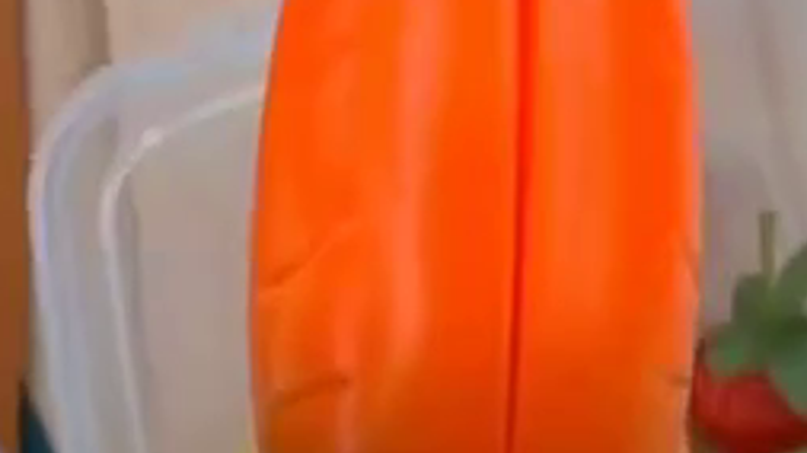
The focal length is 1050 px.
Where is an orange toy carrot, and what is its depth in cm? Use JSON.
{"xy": [480, 250], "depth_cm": 7.1}
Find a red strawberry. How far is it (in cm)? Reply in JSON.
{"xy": [767, 384], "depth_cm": 19.7}
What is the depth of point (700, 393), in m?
0.200
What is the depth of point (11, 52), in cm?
31.4
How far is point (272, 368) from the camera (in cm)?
8.2
